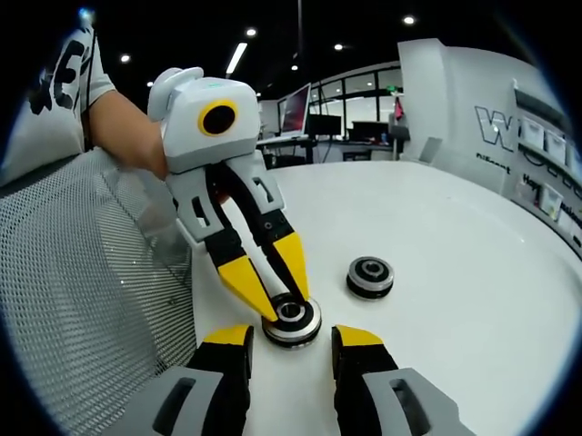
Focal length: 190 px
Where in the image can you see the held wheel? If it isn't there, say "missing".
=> x=293, y=320
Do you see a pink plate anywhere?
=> No.
